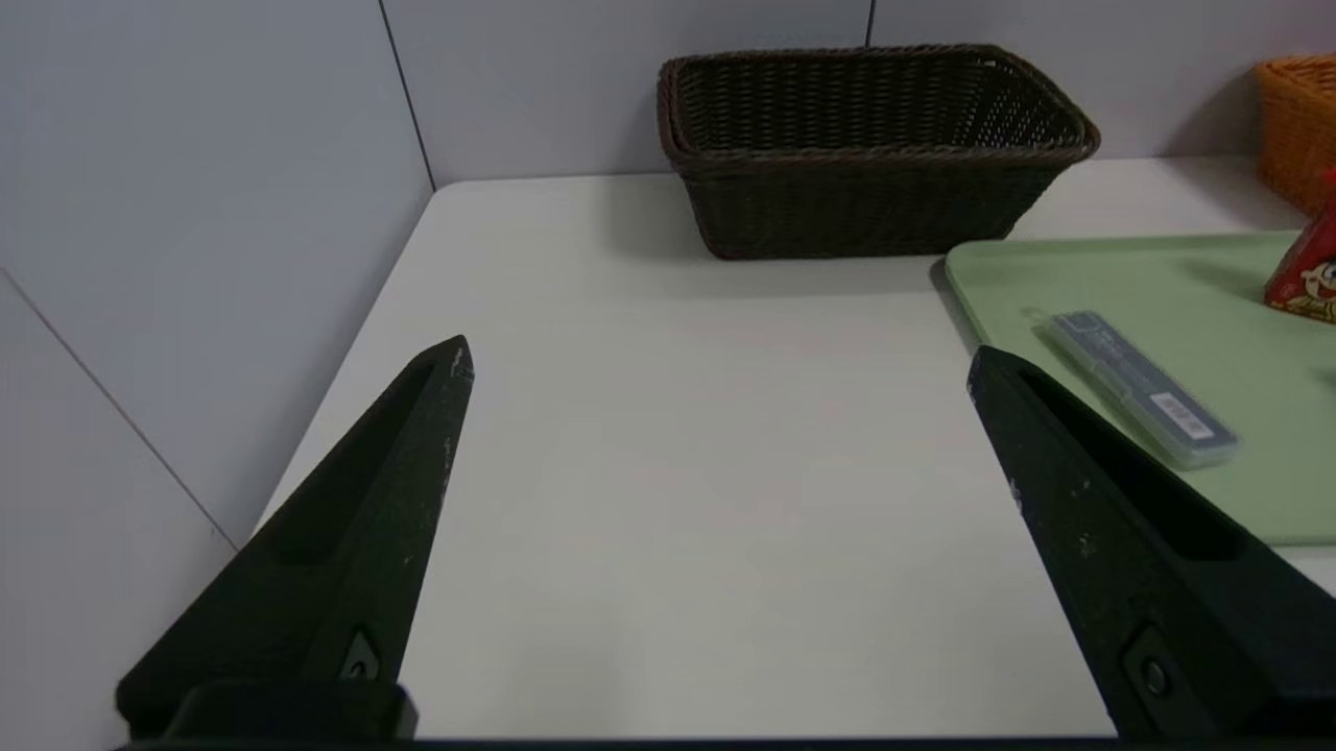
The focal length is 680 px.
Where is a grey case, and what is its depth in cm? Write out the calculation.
Pixel: (1142, 387)
Edges: (1060, 314), (1220, 462)
Span in pixels = √((1220 - 1060)² + (462 - 314)²) = 218 px
Real span ≈ 12.4 cm
Distance = focal length · real span / span in pixels = 680 · 12.4 / 218 = 38.7 cm
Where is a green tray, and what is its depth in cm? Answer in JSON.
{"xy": [1054, 277], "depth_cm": 48.9}
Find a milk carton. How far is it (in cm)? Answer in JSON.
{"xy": [1305, 277], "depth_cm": 43.5}
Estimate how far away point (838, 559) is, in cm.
32.7
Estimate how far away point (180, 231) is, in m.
0.323
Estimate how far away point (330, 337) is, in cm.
46.3
